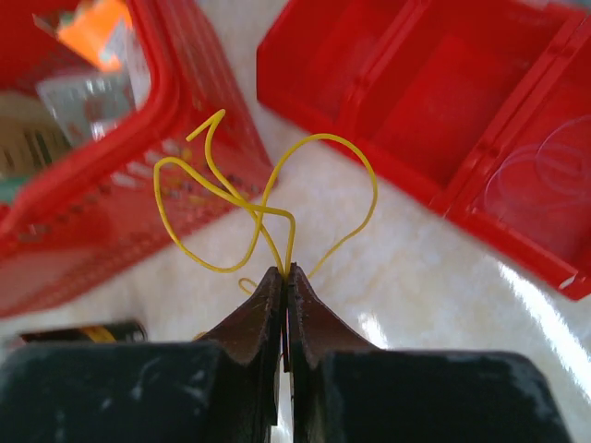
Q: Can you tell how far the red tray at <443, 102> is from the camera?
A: 36.8cm
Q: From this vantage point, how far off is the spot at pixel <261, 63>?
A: 37.1cm
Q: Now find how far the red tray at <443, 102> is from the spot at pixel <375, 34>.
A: 11.2cm
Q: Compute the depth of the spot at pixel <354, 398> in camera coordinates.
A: 3.1cm
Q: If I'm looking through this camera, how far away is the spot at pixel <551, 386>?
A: 30.6cm
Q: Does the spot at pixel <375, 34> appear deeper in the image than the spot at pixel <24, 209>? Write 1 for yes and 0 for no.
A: 1
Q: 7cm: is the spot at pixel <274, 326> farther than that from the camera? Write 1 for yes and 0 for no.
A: 1
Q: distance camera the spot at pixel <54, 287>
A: 41.4cm
